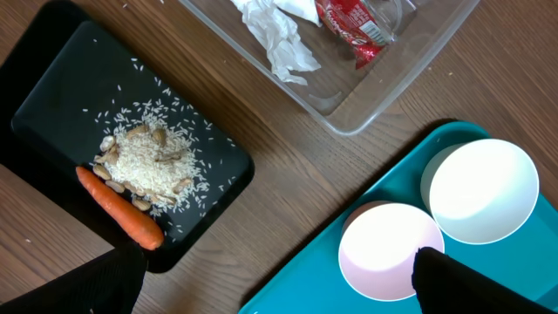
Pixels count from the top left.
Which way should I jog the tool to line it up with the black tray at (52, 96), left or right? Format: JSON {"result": "left"}
